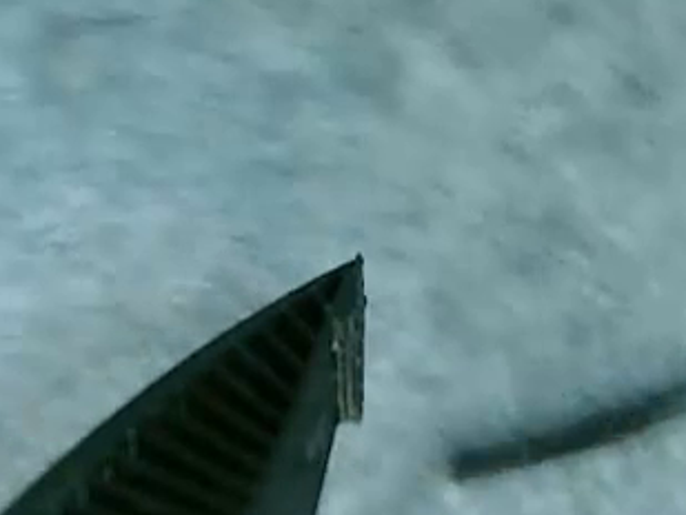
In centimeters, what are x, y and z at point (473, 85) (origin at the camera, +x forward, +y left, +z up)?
(13.4, -1.8, 2.3)

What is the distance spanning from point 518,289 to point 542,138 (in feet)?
0.070

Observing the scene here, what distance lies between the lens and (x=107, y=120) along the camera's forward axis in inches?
5.08

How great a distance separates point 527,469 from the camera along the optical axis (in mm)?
145

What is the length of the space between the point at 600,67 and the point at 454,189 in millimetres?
27

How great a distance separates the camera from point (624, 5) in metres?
0.134

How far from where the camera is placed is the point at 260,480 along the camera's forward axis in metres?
0.097

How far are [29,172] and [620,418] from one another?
0.088m

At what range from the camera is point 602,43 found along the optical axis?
135mm

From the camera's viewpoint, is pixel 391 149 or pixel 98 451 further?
pixel 391 149

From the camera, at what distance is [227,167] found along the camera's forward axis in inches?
5.21

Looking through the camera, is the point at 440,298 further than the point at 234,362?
Yes

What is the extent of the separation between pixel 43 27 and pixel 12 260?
3.0cm

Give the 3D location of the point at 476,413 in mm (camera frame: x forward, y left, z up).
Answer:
(143, -19, -22)

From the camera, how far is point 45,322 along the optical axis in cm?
13.3

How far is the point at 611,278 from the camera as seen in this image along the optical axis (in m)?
0.141
